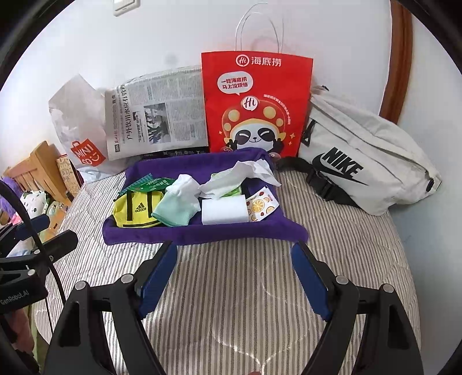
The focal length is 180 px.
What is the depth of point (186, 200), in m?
0.317
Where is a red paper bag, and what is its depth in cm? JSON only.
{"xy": [256, 104], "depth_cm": 34.8}
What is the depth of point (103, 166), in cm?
39.6
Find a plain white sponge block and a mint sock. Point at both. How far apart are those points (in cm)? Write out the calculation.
Plain white sponge block: pixel (223, 212), depth ≈ 30.5 cm
Mint sock: pixel (173, 212), depth ≈ 30.4 cm
Difference in the image plane ≈ 9.2 cm
Depth difference = 30.5 - 30.4 = 0.1 cm
Straight-line distance = √(difference in the image plane² + depth difference²) = √(9.2² + 0.1²) = 9.2 cm
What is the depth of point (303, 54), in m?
0.316
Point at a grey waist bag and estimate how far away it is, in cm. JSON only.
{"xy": [369, 161], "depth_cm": 28.4}
